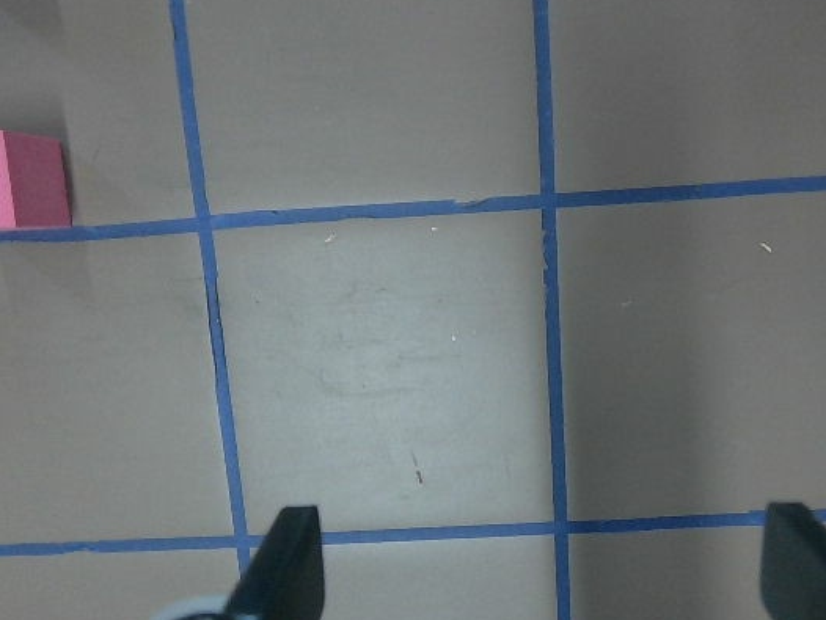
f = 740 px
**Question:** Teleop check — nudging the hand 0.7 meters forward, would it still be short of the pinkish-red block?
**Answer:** no

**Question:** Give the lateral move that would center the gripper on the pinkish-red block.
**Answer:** Approximately 0.314 meters to the left.

